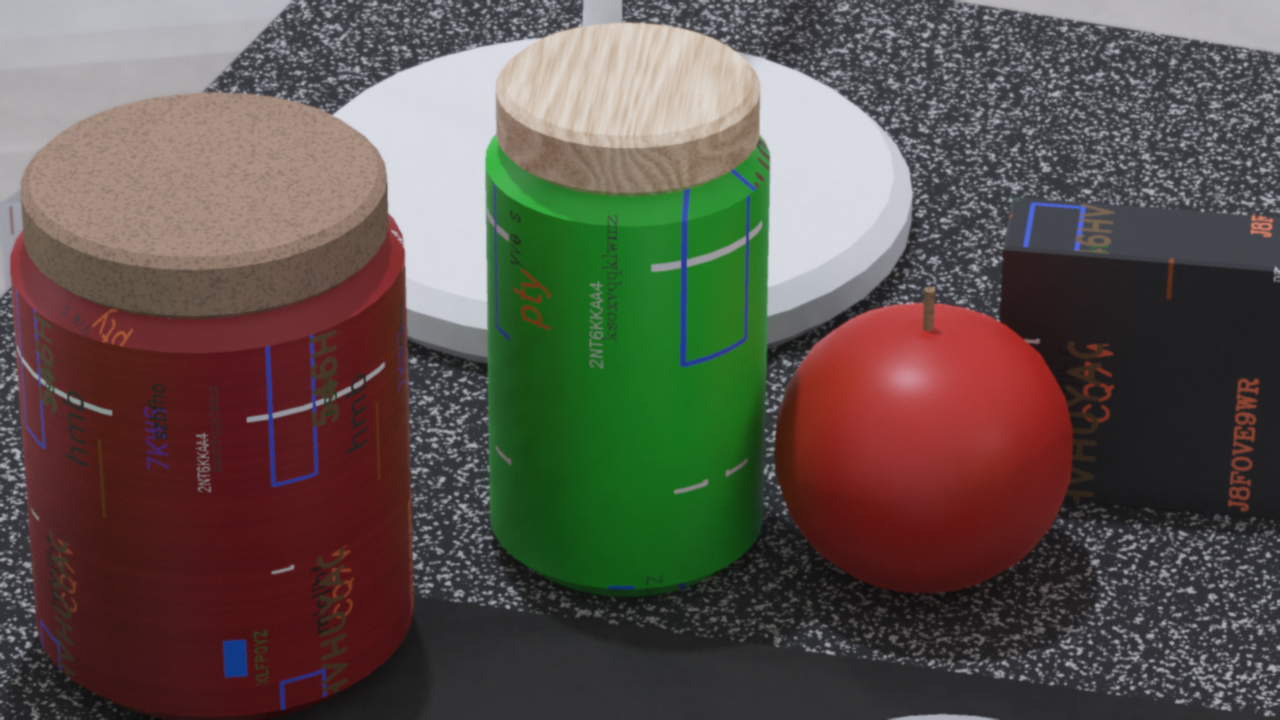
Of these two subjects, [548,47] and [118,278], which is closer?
[118,278]

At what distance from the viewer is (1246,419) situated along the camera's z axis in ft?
3.565

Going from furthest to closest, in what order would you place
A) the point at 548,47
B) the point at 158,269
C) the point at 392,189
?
the point at 392,189
the point at 548,47
the point at 158,269

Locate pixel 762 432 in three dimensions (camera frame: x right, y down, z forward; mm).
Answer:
(28, 17, 1070)

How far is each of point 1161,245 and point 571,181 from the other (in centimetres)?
14.9

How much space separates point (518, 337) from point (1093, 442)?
0.147m

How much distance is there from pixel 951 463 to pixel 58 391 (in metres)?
0.200

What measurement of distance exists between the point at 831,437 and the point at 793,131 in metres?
0.205

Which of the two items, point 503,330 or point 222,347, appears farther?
point 503,330

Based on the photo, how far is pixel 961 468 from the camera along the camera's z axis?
1.034 metres

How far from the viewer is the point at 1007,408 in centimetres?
103.9

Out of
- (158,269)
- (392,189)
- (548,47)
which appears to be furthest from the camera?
(392,189)

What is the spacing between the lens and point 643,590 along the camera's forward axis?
1.064 metres

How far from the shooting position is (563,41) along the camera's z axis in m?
1.047

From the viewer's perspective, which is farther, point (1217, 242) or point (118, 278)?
point (1217, 242)

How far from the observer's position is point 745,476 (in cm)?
106.5

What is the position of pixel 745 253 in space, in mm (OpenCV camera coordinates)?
(24, -24, 1033)

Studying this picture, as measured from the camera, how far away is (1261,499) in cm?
109.7

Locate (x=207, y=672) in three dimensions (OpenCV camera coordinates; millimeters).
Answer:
(-94, 68, 1007)

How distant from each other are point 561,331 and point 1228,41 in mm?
1694

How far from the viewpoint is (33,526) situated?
40.14 inches

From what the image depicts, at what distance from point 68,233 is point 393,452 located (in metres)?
0.091

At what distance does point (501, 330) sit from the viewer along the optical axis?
1.047 metres
